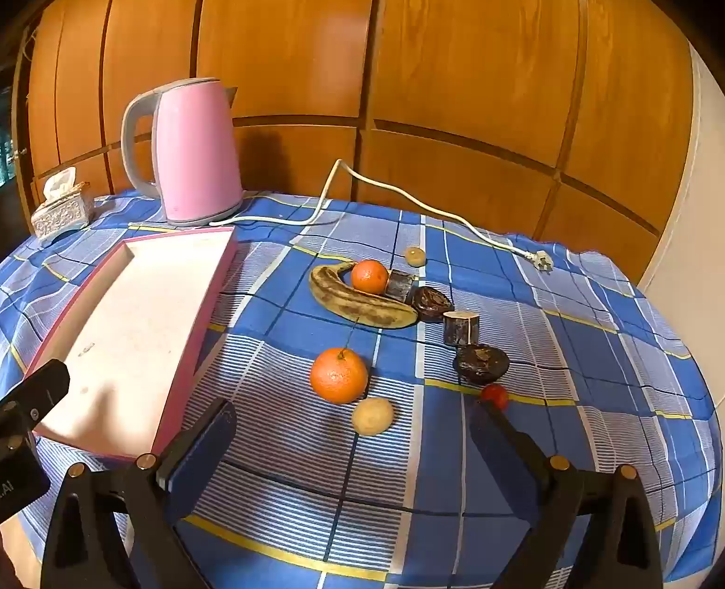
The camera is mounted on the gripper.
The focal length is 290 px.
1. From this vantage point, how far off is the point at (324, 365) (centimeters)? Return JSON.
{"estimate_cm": 19.1}
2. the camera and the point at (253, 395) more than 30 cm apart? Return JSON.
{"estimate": false}
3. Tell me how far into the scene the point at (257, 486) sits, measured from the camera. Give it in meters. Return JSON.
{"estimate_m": 0.137}
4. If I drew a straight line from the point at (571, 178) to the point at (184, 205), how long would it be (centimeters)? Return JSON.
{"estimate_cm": 69.6}
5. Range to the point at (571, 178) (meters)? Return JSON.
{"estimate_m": 0.429}
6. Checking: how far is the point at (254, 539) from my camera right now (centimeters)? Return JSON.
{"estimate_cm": 11.0}
